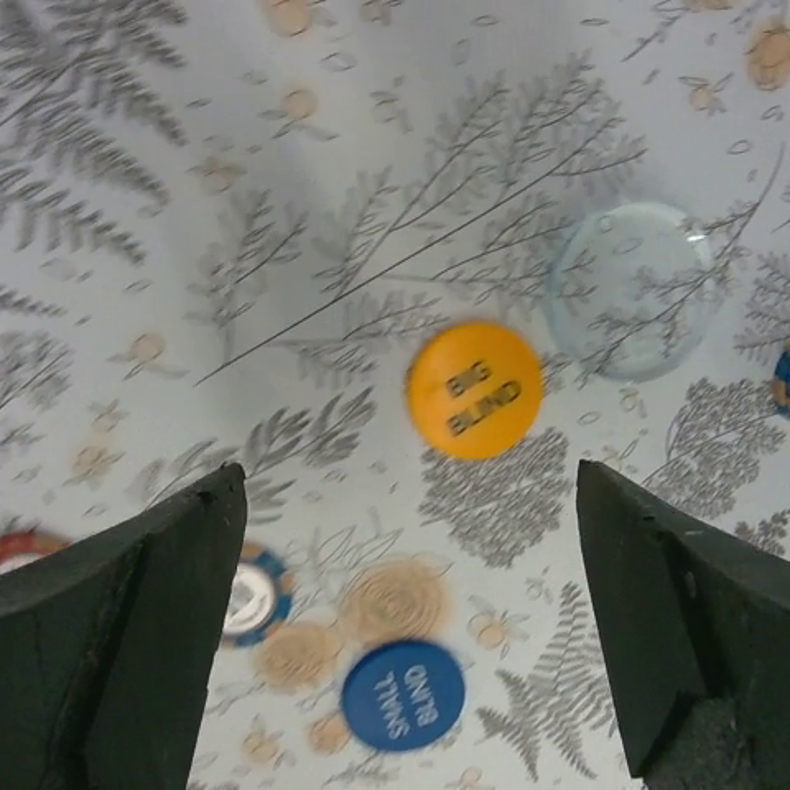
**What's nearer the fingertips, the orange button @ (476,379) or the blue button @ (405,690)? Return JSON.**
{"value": "orange button"}

